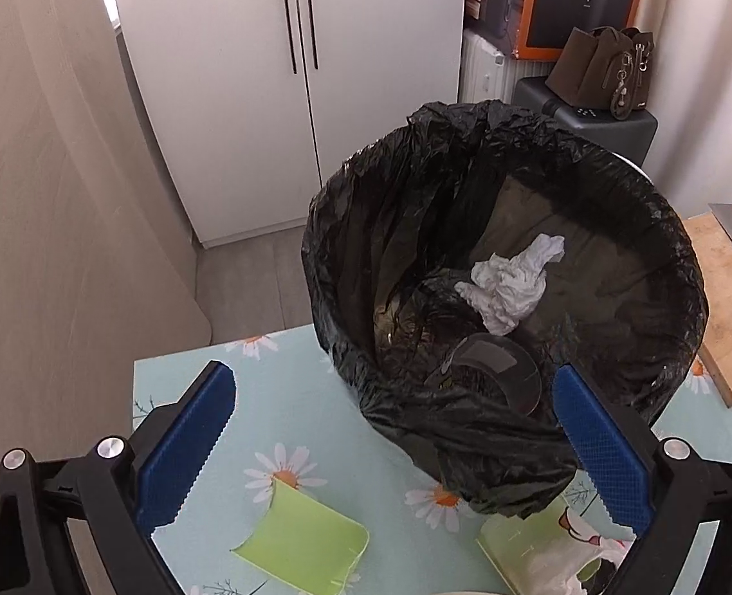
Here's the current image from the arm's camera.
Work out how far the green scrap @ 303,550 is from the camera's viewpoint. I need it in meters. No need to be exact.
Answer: Its depth is about 0.25 meters.
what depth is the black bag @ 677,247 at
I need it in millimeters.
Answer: 197 millimeters.
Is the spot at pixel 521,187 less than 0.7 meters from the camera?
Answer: Yes.
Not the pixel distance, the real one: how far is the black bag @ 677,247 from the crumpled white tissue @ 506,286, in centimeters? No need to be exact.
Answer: About 15 centimeters, straight-line.
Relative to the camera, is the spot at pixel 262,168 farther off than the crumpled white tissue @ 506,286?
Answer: Yes.
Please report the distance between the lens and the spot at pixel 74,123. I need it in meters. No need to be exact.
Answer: Roughly 0.57 meters from the viewpoint.
